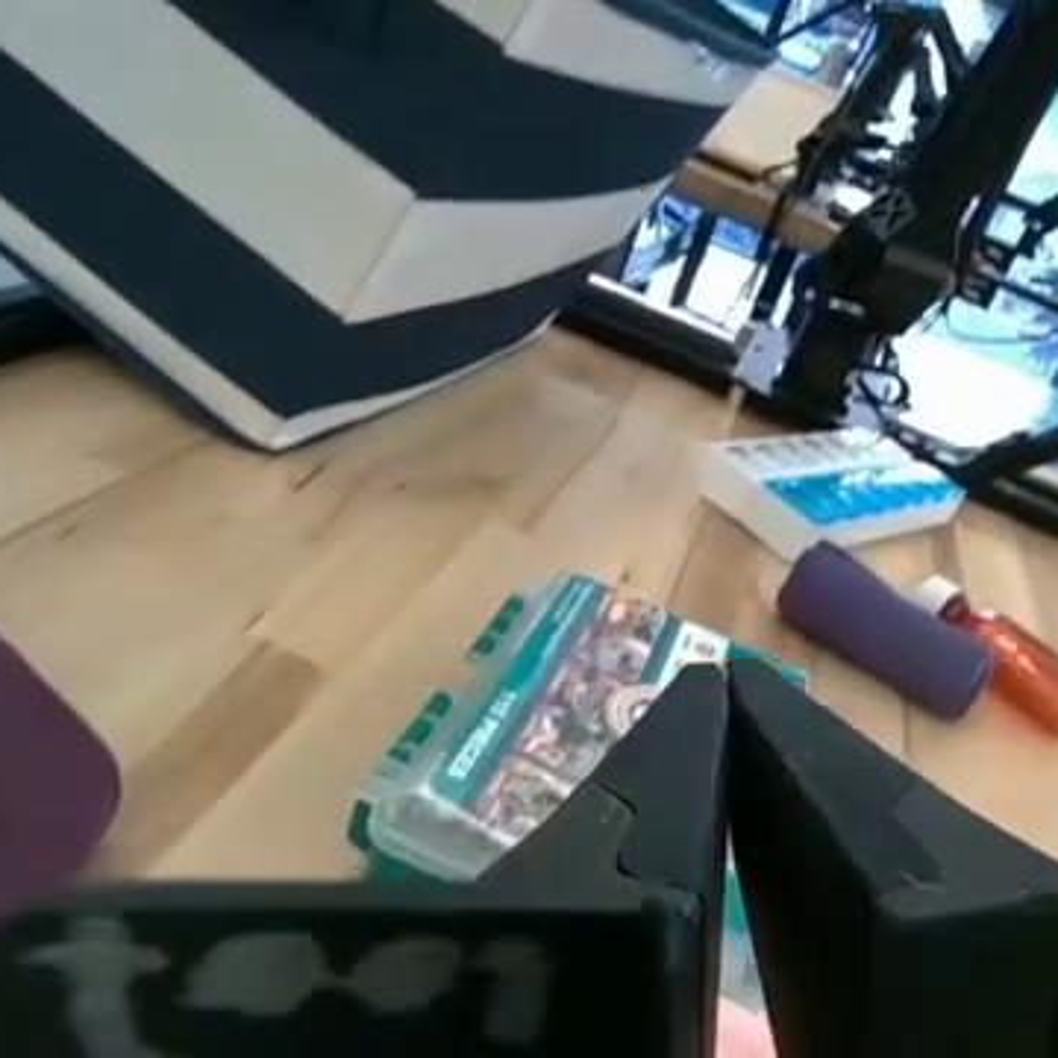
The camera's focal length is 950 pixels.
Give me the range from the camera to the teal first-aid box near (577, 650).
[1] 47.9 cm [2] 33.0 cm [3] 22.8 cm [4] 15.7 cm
[2] 33.0 cm
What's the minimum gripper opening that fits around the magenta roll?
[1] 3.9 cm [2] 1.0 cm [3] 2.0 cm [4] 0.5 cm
[1] 3.9 cm
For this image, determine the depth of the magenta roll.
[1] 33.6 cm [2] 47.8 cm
[2] 47.8 cm
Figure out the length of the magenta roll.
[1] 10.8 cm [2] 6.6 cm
[1] 10.8 cm
